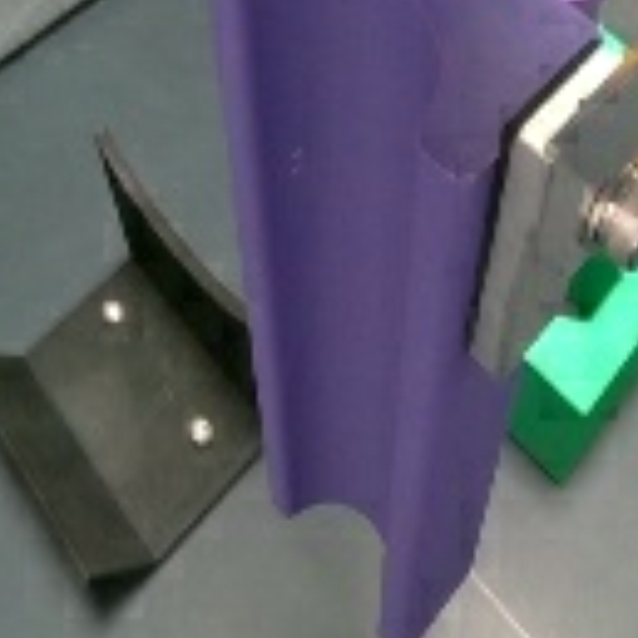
Depth reading at the spot at (170, 284)? Reply in plain English.
Maybe 38.6 cm.
I want to know how far the spot at (610, 422) is from the spot at (136, 373). Reply in plain English.
23.5 cm or so.
What's the distance from my viewpoint to the spot at (96, 457)? Reply in plain English.
It's 37.2 cm away.
Please estimate how far the spot at (185, 145) lies from the spot at (170, 284). Reply in plain English.
roughly 10.9 cm
need distance the spot at (521, 472) to the spot at (81, 294)
Reply in plain English.
About 24.2 cm, straight-line.
Compare the spot at (610, 422) with the spot at (185, 145): which one is closer to the camera? Reply in plain English.
The spot at (610, 422) is closer.
Depth of the spot at (521, 472) from the viewer? Reply in plain English.
The spot at (521, 472) sits about 36.3 cm away.
What's the range from the camera to the spot at (81, 294)? Reply in plain English.
42.5 cm, roughly.
